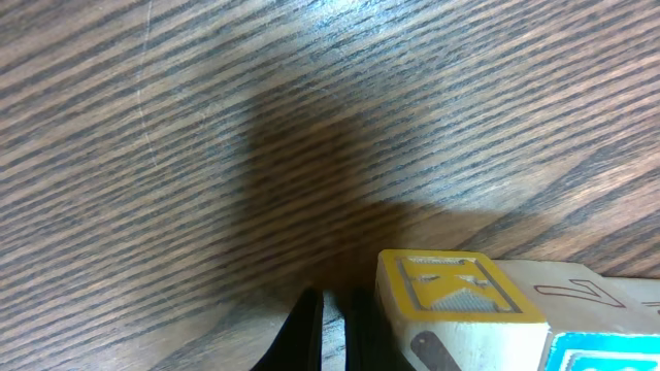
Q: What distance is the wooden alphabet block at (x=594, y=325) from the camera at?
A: 70 mm
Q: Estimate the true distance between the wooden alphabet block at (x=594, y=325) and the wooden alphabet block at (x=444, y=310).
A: 33 mm
